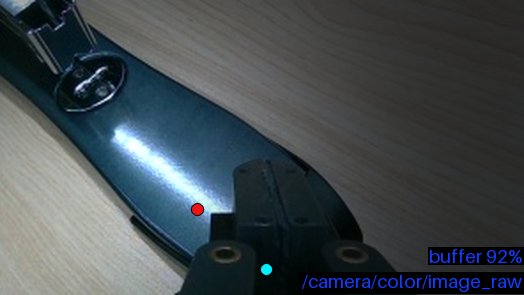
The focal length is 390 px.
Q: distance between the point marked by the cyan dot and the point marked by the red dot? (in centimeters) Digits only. 4.3
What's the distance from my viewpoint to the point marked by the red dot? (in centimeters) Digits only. 11.2
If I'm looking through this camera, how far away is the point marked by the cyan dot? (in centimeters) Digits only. 7.4
